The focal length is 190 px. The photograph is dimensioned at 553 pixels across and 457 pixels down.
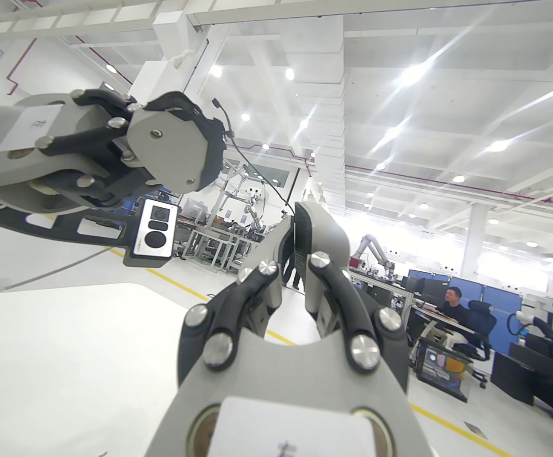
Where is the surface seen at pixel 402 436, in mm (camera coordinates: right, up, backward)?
(25, -51, -44)

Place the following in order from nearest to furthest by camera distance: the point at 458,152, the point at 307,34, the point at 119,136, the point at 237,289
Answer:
the point at 237,289 → the point at 119,136 → the point at 307,34 → the point at 458,152

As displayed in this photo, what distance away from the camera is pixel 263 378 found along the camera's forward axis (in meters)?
0.052

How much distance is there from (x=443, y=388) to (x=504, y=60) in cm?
415.5

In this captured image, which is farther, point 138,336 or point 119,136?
point 138,336

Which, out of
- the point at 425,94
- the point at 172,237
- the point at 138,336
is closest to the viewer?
the point at 172,237

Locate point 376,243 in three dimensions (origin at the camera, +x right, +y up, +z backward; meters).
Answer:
(1.595, -0.572, -3.668)

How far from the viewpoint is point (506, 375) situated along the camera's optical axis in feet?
8.131

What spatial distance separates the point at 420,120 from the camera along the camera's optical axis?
3596 millimetres

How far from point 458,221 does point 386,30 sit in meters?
5.194

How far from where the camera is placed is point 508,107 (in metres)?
2.922

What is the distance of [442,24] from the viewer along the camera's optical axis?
96.34 inches

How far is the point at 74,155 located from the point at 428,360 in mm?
3222

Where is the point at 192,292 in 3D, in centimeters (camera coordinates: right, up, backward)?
(-132.4, -102.7, -251.5)

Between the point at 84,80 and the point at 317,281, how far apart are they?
7.931 m

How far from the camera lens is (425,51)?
107.44 inches

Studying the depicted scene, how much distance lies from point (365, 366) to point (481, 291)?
12.395 feet

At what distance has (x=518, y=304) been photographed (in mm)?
2515

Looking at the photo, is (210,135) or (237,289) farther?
(210,135)

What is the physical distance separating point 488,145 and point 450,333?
3.359m

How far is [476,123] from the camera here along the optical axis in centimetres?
332.7

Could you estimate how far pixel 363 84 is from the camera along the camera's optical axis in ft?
11.043

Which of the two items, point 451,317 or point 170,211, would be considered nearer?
point 170,211
